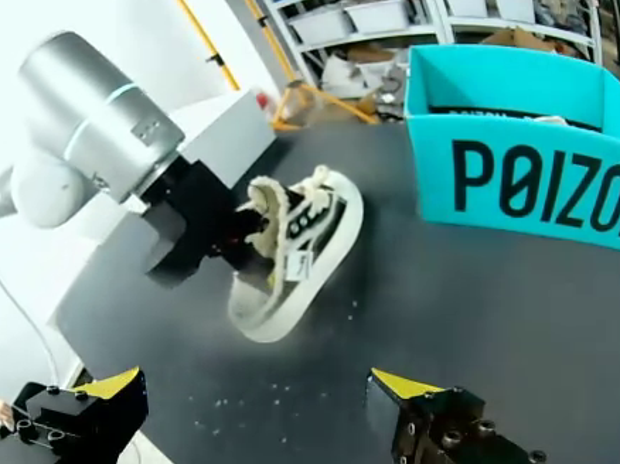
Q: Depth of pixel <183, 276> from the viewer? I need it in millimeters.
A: 250 mm
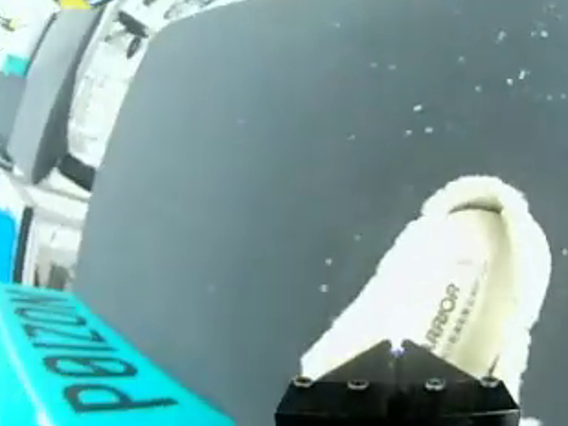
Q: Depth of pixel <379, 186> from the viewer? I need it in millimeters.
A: 255 mm
